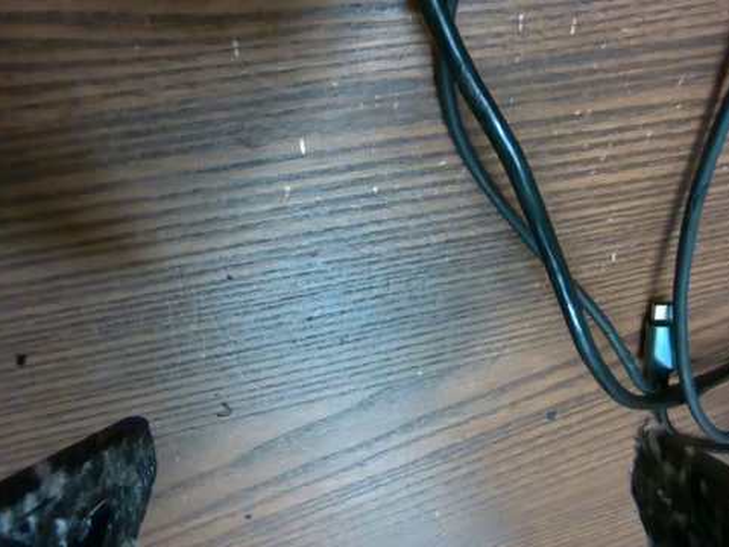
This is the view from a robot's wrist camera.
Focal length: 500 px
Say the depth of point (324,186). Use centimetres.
around 11.4 centimetres

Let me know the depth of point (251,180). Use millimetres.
around 110 millimetres

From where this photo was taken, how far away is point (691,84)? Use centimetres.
around 11.8 centimetres

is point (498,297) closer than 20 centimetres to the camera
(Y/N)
Y

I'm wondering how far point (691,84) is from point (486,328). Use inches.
around 3.3 inches

